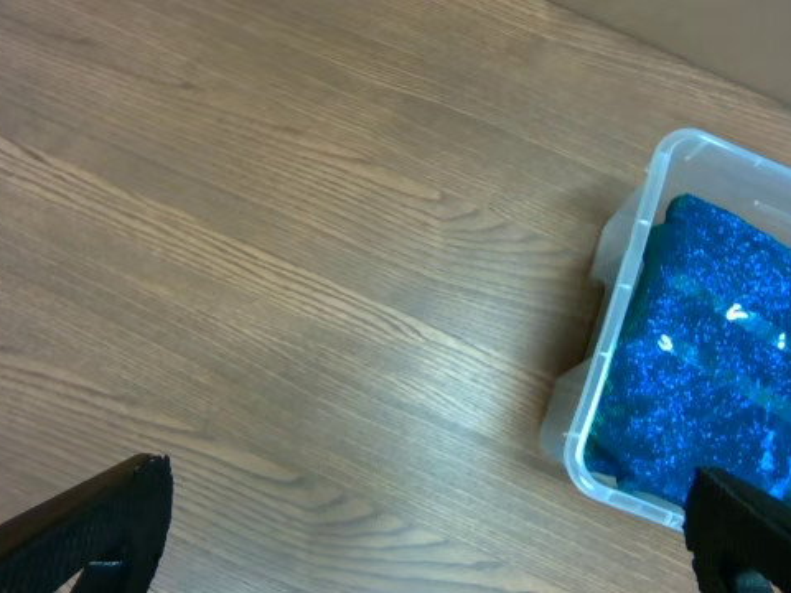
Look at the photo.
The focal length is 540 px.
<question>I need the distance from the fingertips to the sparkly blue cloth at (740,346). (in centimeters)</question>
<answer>Approximately 35.2 centimeters</answer>
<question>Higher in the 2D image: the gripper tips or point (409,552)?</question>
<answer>The gripper tips</answer>
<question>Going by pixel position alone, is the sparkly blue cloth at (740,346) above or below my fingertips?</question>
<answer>Above</answer>
